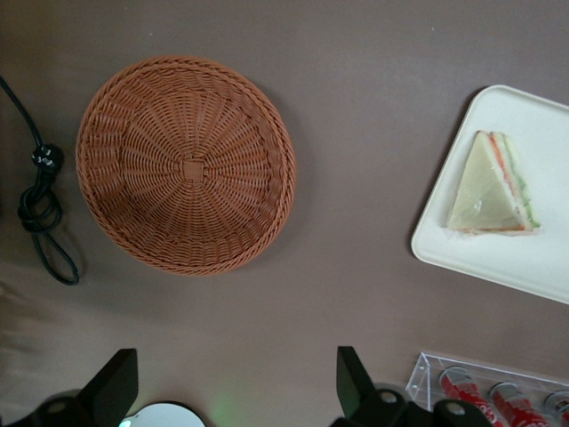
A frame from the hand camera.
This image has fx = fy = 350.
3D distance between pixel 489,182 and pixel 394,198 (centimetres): 12.5
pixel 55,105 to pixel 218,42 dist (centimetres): 25.2
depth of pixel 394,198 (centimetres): 51.4
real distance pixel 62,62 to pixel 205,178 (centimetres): 24.8
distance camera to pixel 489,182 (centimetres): 44.7
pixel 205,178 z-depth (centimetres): 50.1
